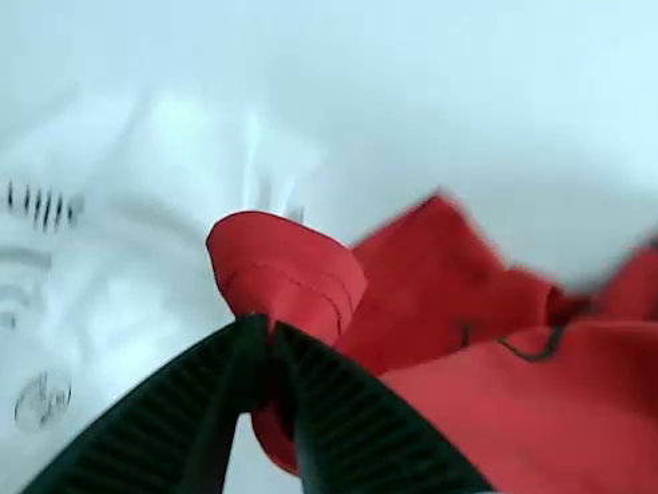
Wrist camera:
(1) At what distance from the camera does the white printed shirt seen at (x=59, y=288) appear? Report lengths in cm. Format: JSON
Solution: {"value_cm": 31.2}
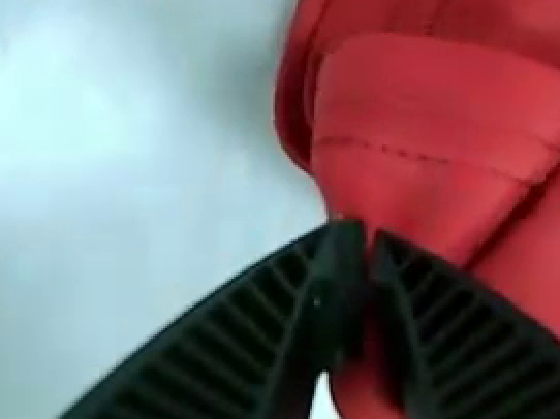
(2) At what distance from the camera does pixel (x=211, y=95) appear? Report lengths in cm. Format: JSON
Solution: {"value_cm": 17.3}
